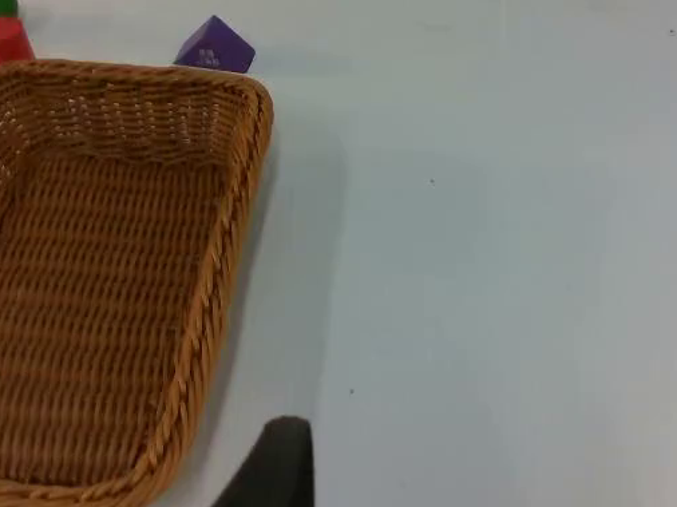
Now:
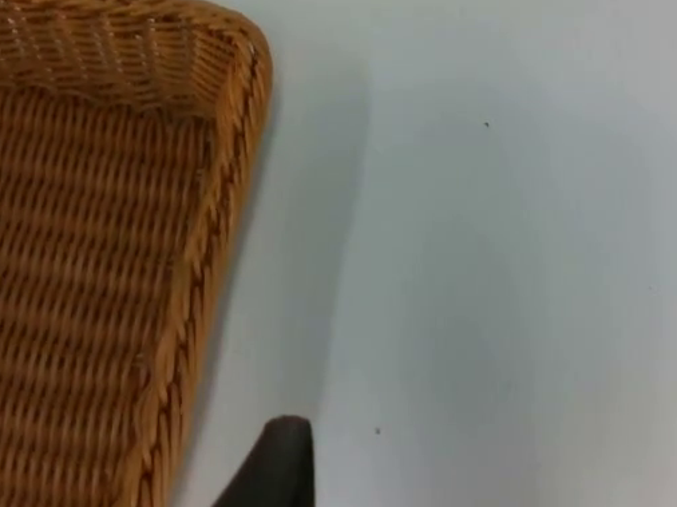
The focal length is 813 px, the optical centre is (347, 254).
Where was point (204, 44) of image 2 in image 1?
[220, 101]
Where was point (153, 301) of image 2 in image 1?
[182, 284]
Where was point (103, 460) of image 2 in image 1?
[148, 395]
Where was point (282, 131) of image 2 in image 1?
[278, 172]
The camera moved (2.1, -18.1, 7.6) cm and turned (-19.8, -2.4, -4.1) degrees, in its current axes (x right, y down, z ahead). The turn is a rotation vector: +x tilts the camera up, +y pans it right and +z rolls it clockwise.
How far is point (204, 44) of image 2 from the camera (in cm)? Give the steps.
Match in image 1: (220, 101)
Lens distortion: small
Corrected for the turn = (220, 101) rotated by (19.8, 2.4, 4.1) degrees = (263, -231)
Shift in y = -231 - 44 = -275 px
Pixels from centre = -231 - 254 = -485 px
Depth = (focal length * move down - pixels from centre * move ahead) / shift = (813 * (-18.1) - (-485) * 7.6) / (-275) = (-14715.3 - (-3686)) / (-275) = -11029.3 / (-275) = 40.1 cm
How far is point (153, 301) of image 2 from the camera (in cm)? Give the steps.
Match in image 1: (182, 284)
Lens distortion: small
Corrected for the turn = (182, 284) rotated by (19.8, 2.4, 4.1) degrees = (219, -16)
Shift in y = -16 - 301 = -317 px
Pixels from centre = -16 - 254 = -270 px
Depth = (focal length * move down - pixels from centre * move ahead) / shift = (813 * (-18.1) - (-270) * 7.6) / (-317) = (-14715.3 - (-2052)) / (-317) = -12663.3 / (-317) = 39.9 cm
